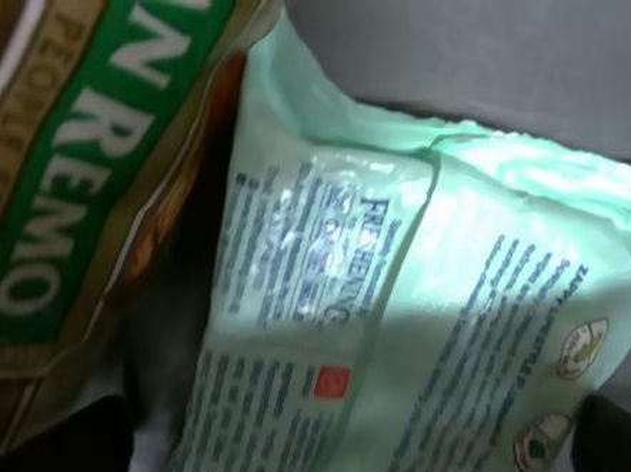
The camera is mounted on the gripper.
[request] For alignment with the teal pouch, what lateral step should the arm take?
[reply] 0.019 meters to the right
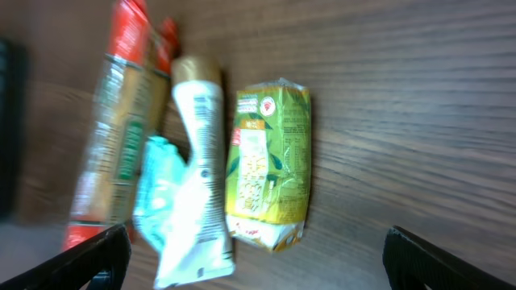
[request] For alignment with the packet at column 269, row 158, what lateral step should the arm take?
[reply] 0.010 meters to the right
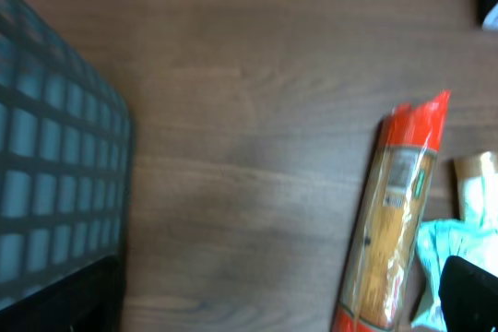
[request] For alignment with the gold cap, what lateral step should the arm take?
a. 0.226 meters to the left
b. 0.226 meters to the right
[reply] b
